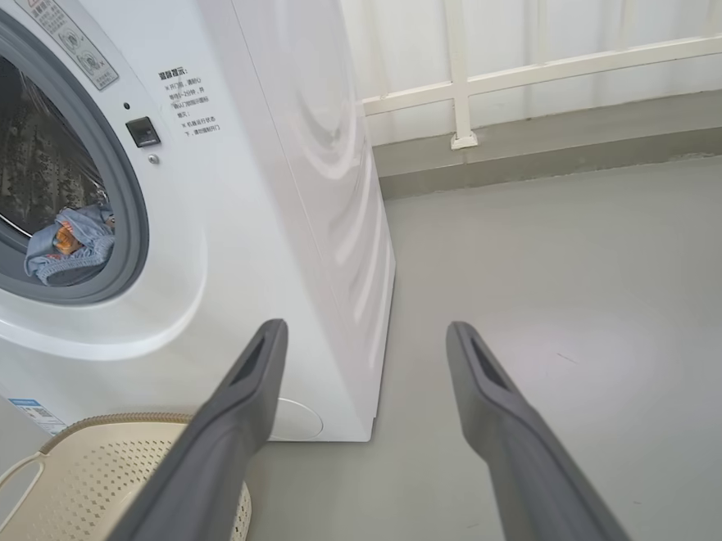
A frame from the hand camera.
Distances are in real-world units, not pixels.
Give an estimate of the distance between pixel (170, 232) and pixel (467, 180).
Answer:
About 80.1 cm.
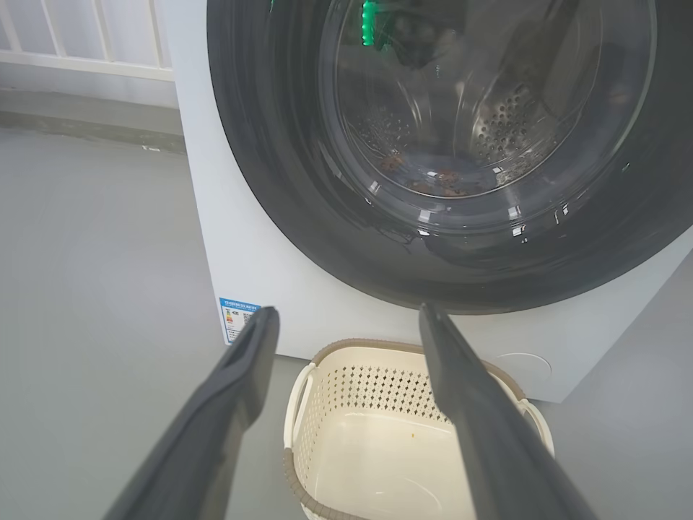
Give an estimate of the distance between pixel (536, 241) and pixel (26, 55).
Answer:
About 151.5 cm.
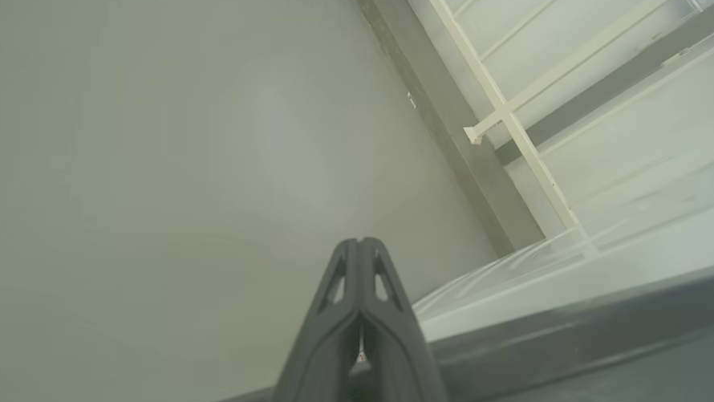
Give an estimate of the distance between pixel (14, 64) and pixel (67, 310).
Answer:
About 40.1 cm.
